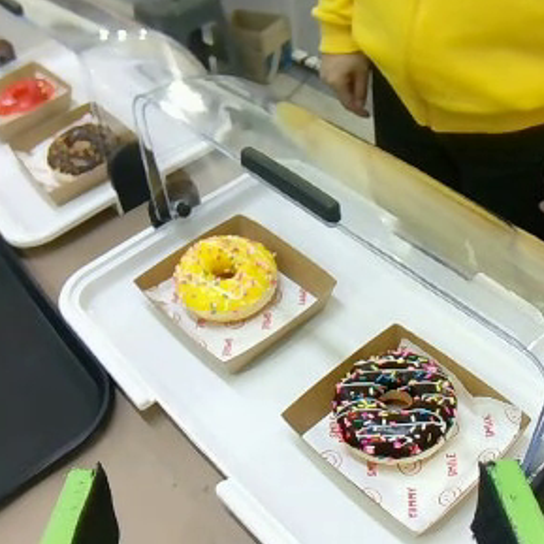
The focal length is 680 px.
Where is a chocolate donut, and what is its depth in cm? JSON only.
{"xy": [394, 401], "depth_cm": 49.3}
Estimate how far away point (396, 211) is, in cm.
43.2
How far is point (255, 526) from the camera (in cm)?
44.5
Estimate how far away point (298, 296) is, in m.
0.616
